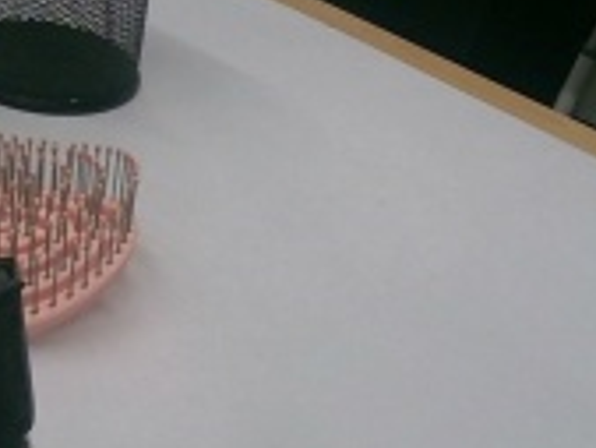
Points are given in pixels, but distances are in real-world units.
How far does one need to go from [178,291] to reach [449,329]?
9.7cm

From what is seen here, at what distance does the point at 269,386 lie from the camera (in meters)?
0.229

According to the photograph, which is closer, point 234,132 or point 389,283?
point 389,283

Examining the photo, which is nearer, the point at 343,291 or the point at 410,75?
the point at 343,291

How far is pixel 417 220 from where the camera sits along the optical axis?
1.081ft

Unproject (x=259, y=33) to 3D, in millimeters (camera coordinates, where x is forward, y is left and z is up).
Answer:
(456, 23, 112)

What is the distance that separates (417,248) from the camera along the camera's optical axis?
0.311 m

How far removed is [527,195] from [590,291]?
72mm

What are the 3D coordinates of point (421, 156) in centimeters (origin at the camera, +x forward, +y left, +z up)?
(37.8, -6.1, 3.3)

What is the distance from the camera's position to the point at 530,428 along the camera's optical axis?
9.57 inches

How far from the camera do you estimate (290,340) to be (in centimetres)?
24.7

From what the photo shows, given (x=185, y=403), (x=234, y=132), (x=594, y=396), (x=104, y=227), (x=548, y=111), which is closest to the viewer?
(x=185, y=403)

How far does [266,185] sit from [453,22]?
160.4 centimetres

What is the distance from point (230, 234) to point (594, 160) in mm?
244

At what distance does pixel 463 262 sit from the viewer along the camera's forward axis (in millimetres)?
311

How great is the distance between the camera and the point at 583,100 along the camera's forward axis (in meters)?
1.702

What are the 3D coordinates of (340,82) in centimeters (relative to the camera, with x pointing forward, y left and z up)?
(42.8, -2.4, 7.8)

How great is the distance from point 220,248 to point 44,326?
76 millimetres

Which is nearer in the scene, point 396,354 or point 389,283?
point 396,354

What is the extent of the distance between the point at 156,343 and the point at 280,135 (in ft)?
0.501

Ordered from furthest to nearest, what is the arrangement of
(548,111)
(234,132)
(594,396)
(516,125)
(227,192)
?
(548,111) > (516,125) > (234,132) > (227,192) > (594,396)

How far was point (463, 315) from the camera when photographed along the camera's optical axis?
0.925 ft

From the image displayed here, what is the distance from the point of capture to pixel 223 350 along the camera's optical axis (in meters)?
0.236
